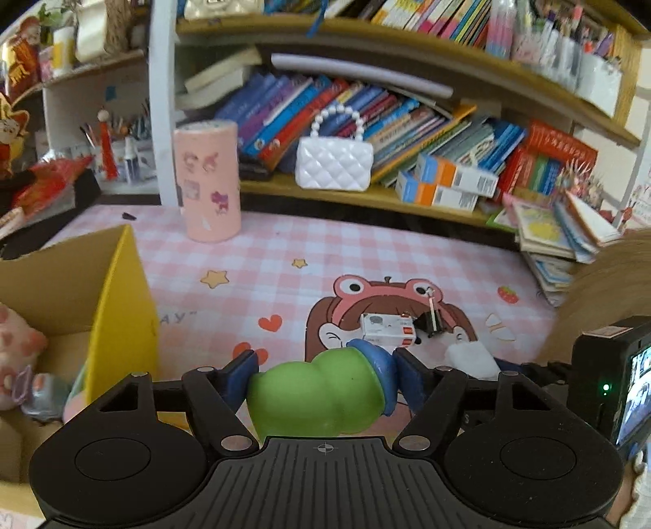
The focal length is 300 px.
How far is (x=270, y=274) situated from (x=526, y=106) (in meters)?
0.657

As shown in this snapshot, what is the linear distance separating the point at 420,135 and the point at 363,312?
1.145ft

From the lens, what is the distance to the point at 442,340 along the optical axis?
0.315 metres

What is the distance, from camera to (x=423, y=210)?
1.629 ft

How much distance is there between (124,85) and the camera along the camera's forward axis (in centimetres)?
57.9

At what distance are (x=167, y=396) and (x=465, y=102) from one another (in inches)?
24.75

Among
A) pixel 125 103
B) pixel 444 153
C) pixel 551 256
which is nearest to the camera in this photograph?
pixel 551 256

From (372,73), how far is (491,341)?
0.430 m

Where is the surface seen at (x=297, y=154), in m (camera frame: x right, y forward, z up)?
(-0.054, 0.506, 0.225)

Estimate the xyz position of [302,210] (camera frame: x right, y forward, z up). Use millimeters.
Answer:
(-44, 516, 121)

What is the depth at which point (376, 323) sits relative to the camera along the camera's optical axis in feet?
1.002

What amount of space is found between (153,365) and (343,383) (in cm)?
19.8

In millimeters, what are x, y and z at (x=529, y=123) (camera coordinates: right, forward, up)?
(414, 461, 323)

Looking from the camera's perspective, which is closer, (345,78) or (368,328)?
(368,328)

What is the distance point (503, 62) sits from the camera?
32.5 centimetres

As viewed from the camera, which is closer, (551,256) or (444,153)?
(551,256)

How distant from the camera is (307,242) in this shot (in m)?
0.438

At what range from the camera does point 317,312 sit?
13.01 inches

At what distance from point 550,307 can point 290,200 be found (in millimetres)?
469

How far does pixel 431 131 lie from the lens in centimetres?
47.3

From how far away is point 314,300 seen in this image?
0.346 metres

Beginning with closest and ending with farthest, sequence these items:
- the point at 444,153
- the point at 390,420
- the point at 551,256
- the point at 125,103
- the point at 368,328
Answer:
the point at 390,420, the point at 368,328, the point at 551,256, the point at 444,153, the point at 125,103

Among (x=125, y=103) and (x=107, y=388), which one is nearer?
(x=107, y=388)
